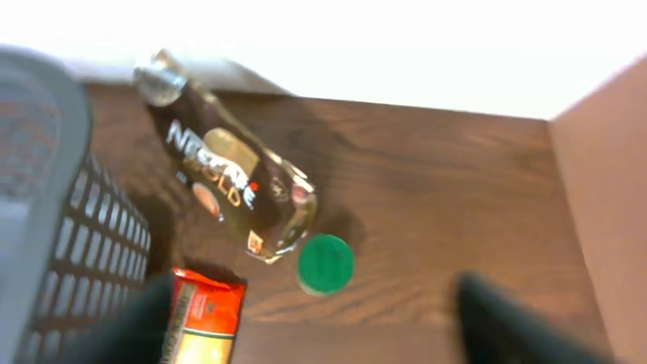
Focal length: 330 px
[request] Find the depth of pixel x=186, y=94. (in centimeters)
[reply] I'd estimate 31.4cm.
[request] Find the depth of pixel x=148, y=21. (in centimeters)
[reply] I'd estimate 41.9cm.
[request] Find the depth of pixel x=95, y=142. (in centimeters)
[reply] I'd estimate 49.0cm.
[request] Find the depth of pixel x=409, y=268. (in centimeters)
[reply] I'd estimate 46.7cm.
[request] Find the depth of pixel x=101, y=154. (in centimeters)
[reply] I'd estimate 48.3cm.
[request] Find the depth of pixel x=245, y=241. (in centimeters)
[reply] I'd estimate 37.7cm.
